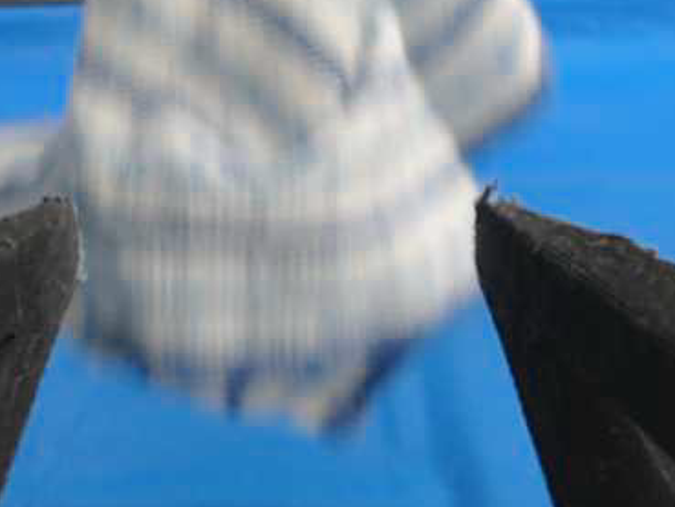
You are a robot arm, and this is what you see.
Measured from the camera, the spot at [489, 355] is 51.6 centimetres away.
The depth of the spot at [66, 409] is 49.0 centimetres.
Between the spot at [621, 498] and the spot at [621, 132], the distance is 52.3 centimetres.
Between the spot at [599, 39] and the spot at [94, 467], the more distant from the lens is the spot at [599, 39].
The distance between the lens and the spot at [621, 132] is 62.8 centimetres.
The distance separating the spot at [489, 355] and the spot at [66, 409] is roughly 18.3 centimetres.
